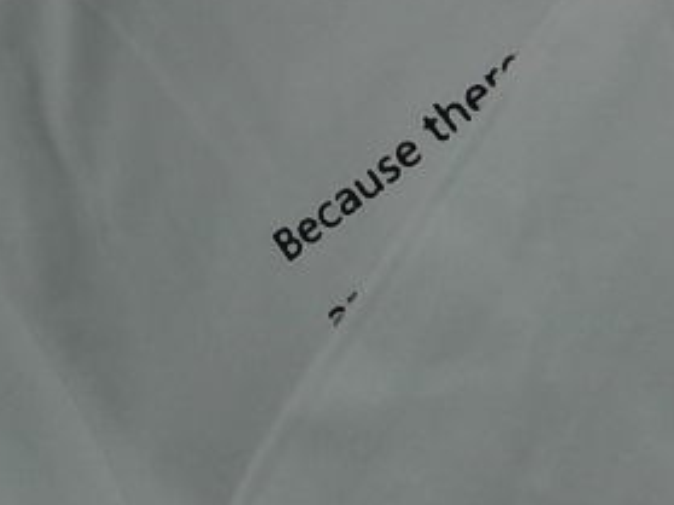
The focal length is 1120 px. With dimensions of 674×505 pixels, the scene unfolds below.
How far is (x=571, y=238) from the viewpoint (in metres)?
0.236

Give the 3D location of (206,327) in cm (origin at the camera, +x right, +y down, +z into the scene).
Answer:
(-3.5, 2.0, 30.5)

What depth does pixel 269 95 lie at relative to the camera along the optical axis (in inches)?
11.59

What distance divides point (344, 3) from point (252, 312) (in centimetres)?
8.5

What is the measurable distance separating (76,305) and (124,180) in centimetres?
3.9

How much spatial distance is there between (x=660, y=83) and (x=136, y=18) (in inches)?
5.58

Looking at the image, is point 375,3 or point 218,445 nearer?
point 375,3

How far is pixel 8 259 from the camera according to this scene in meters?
0.323

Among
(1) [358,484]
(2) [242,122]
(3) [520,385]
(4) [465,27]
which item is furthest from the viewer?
(2) [242,122]

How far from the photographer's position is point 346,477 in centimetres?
20.4

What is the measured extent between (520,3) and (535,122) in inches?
2.00

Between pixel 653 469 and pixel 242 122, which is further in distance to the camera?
pixel 242 122

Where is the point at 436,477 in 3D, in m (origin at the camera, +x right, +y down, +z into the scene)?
(0.017, 0.040, 0.213)

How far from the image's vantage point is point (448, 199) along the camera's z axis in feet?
0.746

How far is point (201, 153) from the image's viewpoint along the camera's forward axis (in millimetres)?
302

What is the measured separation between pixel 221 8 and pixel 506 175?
0.345ft

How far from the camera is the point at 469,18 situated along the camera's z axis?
27.7 cm

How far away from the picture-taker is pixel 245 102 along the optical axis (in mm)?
297

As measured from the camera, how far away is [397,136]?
0.934 ft

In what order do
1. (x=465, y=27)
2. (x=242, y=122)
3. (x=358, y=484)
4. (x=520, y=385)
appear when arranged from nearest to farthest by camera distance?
(x=358, y=484), (x=520, y=385), (x=465, y=27), (x=242, y=122)

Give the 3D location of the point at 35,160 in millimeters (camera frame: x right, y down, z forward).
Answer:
(-88, -26, 319)

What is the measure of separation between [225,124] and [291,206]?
0.029m

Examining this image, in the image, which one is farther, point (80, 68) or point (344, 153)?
point (80, 68)
